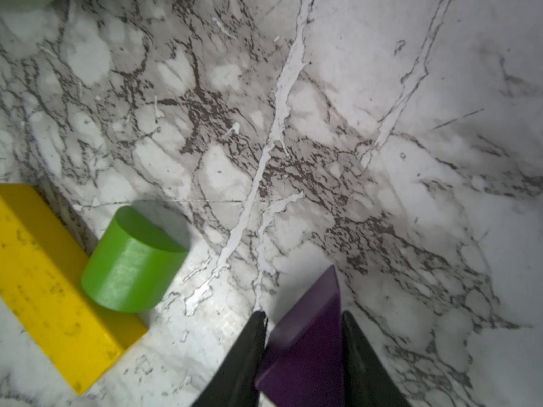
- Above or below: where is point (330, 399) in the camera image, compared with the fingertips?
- In the camera image, point (330, 399) is below the fingertips.
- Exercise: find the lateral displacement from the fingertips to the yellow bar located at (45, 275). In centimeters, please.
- I'd say 10.9 cm left.
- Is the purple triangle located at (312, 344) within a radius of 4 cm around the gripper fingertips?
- Yep
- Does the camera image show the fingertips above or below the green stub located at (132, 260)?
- In the camera image, the fingertips are below the green stub located at (132, 260).
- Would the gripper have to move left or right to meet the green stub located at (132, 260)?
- Looks like left.
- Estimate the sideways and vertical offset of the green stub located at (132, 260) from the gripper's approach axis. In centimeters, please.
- The gripper should go 6.9 cm left and 2.6 cm up.
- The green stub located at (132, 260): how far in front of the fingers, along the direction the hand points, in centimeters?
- 0.8 cm along the approach axis.
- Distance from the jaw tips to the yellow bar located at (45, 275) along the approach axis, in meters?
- 0.009 m from the fingertips.
